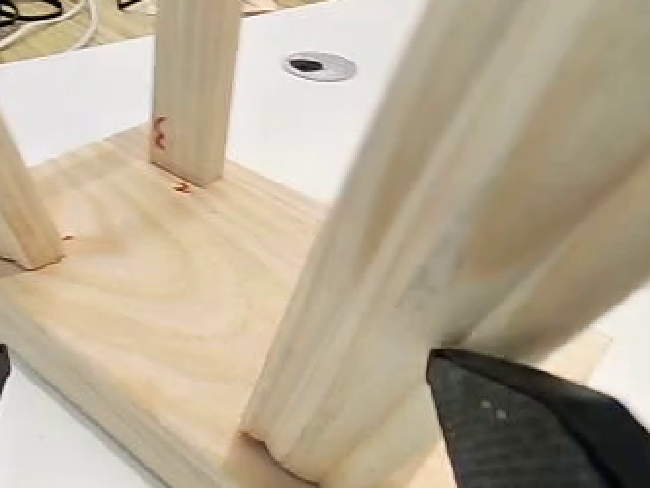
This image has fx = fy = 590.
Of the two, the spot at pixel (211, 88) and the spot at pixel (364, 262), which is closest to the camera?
the spot at pixel (364, 262)
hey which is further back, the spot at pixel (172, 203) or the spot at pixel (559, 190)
the spot at pixel (172, 203)
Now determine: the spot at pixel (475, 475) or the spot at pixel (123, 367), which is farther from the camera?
the spot at pixel (123, 367)
